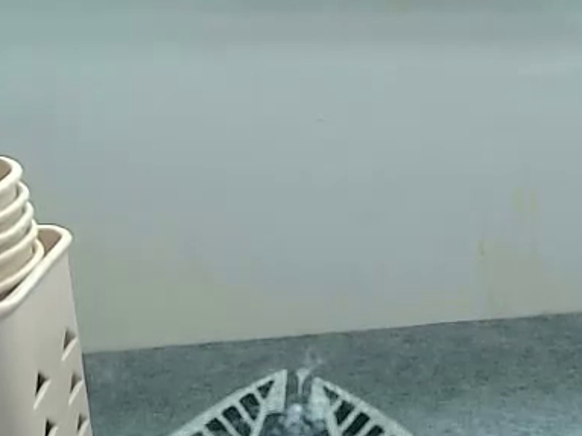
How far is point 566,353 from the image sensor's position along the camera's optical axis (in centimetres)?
45.8

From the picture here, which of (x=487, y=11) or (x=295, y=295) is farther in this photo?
(x=295, y=295)

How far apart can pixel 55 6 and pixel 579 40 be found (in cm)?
32.4

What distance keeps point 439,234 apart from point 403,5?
15.8 centimetres

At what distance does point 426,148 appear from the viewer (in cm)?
46.1

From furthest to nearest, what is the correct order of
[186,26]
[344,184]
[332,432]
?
[344,184], [186,26], [332,432]

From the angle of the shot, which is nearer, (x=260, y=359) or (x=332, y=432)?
(x=332, y=432)

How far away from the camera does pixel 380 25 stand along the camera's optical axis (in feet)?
1.410

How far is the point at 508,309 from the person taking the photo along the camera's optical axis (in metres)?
0.510

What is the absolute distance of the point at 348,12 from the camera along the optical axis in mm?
425

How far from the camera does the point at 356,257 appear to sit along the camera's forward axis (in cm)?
48.3

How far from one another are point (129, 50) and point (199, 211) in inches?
4.25

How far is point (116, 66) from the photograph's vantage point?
426 mm

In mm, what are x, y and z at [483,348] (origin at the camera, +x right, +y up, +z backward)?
(135, -91, -467)

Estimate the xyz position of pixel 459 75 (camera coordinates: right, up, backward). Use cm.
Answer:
(11.0, 9.3, -44.6)

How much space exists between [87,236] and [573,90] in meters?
0.338

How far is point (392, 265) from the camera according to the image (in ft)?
1.602

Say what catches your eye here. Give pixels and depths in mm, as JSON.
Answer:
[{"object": "pale wall", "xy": [445, 123], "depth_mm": 456}]
